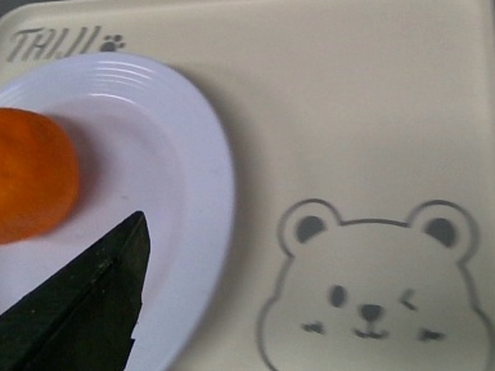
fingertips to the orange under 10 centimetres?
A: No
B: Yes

A

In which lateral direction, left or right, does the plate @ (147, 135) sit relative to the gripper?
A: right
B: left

B

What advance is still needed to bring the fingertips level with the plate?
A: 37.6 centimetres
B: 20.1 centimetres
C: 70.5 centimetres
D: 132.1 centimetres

B

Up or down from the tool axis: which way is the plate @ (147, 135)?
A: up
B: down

B

